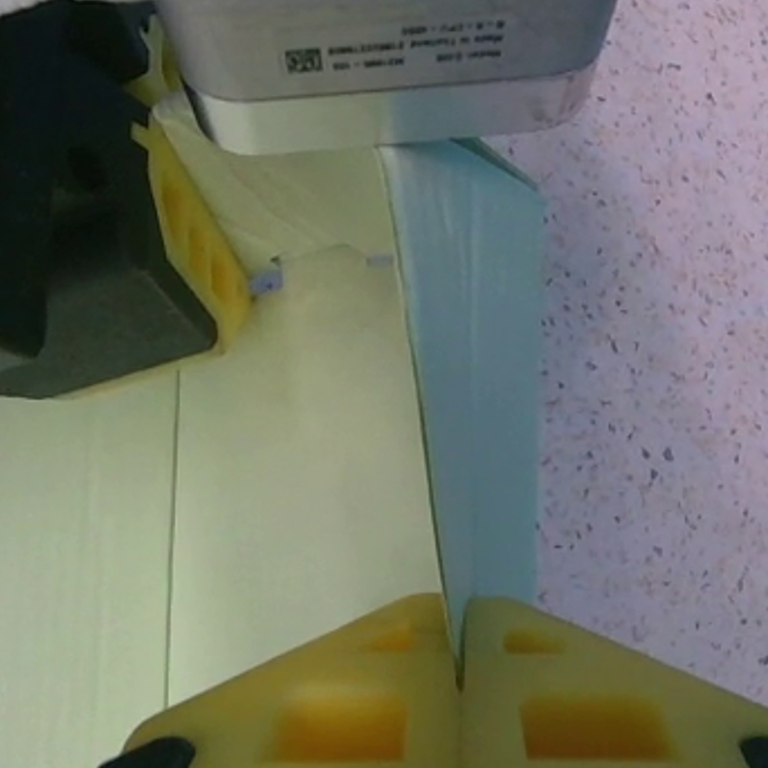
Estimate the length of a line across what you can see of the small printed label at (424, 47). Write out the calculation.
True size ≈ 2.0 cm
Endpoints: (281, 58), (510, 42)
Size in pixels = sqrt((510 - 281)^2 + (58 - 42)^2) = 230 px
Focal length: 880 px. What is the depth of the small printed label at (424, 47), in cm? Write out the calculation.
Distance = focal length * true size / size in pixels = 880 * 2.0 / 230 = 7.7 cm
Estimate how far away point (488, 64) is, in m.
0.079
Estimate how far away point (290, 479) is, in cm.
19.6
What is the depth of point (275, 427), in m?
0.199
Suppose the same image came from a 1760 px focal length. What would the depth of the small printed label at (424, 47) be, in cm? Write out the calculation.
Distance = focal length * true size / size in pixels = 1760 * 2.0 / 230 = 15.3 cm
